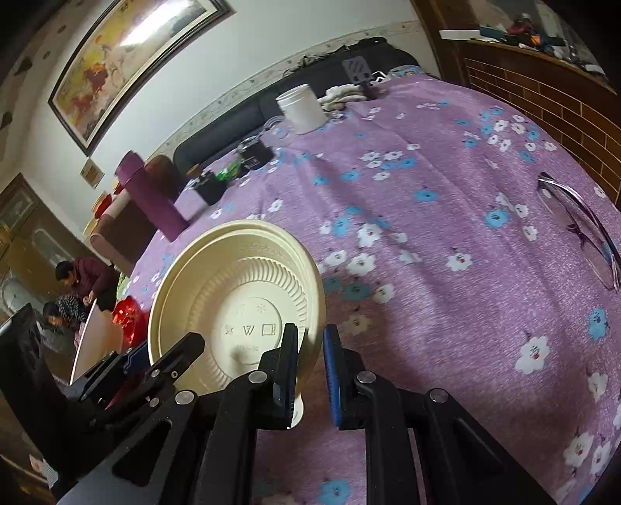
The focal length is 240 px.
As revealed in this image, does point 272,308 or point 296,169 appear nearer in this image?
point 272,308

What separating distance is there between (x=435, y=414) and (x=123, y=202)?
1.77 m

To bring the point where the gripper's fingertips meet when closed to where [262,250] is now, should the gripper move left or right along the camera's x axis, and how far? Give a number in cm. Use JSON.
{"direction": "left", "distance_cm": 3.4}

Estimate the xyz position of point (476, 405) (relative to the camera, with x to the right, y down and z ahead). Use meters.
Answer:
(0.105, 0.085, 0.100)

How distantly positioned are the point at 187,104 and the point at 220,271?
76.22 inches

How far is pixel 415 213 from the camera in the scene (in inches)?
8.52

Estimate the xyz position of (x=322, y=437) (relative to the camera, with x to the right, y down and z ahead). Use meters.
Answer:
(0.011, 0.117, 0.135)

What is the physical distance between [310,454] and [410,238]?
0.648 ft

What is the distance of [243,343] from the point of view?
177 millimetres

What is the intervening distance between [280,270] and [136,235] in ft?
5.20

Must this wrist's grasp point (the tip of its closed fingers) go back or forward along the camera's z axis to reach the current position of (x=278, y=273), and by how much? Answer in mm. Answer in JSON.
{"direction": "forward", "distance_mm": 54}

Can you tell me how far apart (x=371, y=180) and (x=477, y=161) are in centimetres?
14.2

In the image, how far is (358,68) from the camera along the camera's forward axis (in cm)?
43.0

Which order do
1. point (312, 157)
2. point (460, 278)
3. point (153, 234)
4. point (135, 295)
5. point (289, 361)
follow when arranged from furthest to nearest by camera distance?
1. point (153, 234)
2. point (135, 295)
3. point (312, 157)
4. point (460, 278)
5. point (289, 361)

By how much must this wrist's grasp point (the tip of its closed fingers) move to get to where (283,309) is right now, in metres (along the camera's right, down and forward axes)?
(-0.018, -0.006, 0.045)

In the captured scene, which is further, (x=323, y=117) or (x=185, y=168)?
(x=185, y=168)

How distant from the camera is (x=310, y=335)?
0.12 meters

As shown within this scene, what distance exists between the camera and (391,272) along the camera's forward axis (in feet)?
0.62

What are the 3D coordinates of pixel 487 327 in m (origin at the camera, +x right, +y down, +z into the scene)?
(0.124, 0.041, 0.125)

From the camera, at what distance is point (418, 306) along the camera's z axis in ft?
0.53

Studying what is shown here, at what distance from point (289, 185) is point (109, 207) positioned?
149.5cm

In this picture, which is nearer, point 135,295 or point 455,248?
point 455,248

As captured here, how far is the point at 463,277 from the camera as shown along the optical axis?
0.16 metres

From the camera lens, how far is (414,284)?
17.3 cm

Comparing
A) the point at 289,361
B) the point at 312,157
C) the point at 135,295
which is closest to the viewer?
the point at 289,361

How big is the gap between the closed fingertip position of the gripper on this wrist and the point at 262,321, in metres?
0.06

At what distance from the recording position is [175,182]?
5.438ft
